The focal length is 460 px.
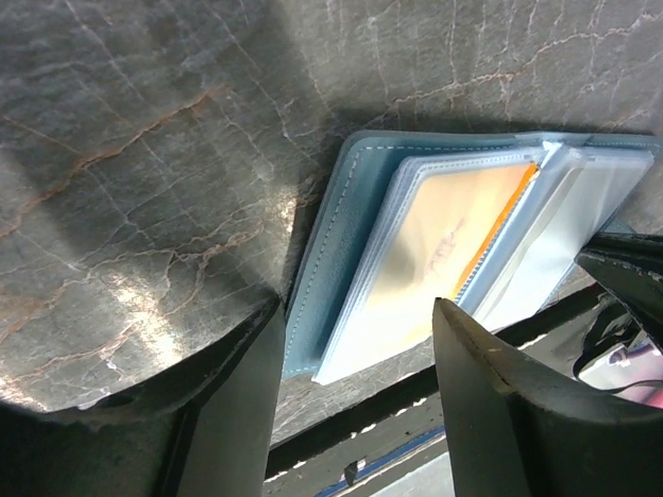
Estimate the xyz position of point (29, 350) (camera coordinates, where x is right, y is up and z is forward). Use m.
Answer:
(-0.076, -0.026, 0.121)

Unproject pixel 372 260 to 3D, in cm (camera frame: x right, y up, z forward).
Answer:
(1.3, -0.4, 14.2)

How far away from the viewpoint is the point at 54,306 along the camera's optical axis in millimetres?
115

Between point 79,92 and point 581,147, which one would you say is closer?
point 79,92

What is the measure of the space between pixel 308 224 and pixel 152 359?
0.06 metres

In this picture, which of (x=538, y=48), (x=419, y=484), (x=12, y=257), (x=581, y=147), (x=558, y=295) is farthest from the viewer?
(x=419, y=484)

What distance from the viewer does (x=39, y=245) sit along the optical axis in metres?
0.10

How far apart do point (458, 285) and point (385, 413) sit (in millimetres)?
113

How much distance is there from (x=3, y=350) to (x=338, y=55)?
0.352ft

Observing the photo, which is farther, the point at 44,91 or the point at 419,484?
the point at 419,484

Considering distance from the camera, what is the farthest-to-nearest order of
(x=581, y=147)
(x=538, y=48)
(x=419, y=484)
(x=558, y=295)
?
1. (x=419, y=484)
2. (x=558, y=295)
3. (x=581, y=147)
4. (x=538, y=48)

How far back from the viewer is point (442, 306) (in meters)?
0.13

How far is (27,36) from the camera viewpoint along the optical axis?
0.256 feet

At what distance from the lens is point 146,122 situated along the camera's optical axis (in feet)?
0.31

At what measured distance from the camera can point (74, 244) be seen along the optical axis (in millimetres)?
106

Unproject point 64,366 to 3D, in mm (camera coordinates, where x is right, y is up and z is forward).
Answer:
(-72, -32, 130)

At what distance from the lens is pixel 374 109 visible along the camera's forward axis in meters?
0.12

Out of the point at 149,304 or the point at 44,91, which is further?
the point at 149,304

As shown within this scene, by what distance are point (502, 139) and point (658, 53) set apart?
0.07 m

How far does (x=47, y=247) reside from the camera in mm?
104

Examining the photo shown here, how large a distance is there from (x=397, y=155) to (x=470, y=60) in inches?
1.22

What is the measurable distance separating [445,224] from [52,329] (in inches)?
4.43

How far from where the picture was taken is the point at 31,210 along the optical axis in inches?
3.83
